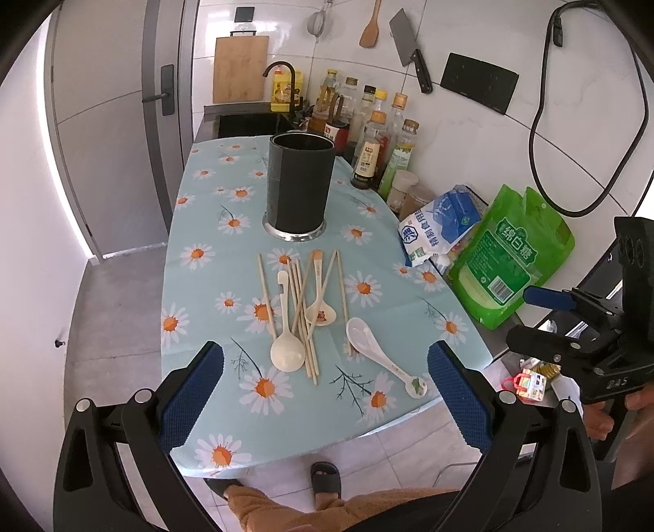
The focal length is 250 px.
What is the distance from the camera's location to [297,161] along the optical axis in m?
0.334

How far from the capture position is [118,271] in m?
1.298

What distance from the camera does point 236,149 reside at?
67.1 centimetres

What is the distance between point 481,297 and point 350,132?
1.868 feet

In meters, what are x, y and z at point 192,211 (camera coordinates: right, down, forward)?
(-0.278, -0.126, 0.449)

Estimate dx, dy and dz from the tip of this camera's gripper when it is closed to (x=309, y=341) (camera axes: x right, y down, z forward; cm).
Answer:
(-2.4, 5.2, 18.3)

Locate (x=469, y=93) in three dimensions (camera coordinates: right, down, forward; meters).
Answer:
(0.268, -0.342, 0.332)

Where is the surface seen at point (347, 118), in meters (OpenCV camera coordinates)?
(0.056, -0.462, 0.648)

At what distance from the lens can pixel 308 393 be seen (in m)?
0.271

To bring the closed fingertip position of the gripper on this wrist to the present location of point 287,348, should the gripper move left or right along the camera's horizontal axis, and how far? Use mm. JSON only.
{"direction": "left", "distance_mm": 50}

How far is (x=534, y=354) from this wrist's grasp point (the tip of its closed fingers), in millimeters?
132

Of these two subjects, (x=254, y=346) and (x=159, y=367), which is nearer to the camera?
(x=254, y=346)

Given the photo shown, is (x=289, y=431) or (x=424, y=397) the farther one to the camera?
(x=424, y=397)

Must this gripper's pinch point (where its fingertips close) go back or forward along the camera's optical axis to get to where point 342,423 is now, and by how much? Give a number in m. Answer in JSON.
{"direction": "forward", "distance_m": 0.121}

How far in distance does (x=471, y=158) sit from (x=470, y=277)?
227mm

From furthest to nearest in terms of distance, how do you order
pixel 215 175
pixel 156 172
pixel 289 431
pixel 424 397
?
pixel 156 172 > pixel 215 175 > pixel 424 397 > pixel 289 431

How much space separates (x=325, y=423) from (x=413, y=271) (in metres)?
0.300

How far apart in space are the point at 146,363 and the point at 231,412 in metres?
1.181

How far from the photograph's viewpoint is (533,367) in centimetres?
115.2

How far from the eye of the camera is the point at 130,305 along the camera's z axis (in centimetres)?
117.7

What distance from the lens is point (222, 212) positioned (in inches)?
18.15

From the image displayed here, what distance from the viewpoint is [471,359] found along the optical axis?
13.08 inches

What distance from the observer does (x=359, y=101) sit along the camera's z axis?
60.4cm

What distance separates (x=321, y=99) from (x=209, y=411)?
34.29 inches

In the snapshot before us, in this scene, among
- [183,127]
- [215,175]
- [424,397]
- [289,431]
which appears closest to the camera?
[289,431]

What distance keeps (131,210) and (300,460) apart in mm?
1673

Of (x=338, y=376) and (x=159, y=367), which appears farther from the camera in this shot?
(x=159, y=367)
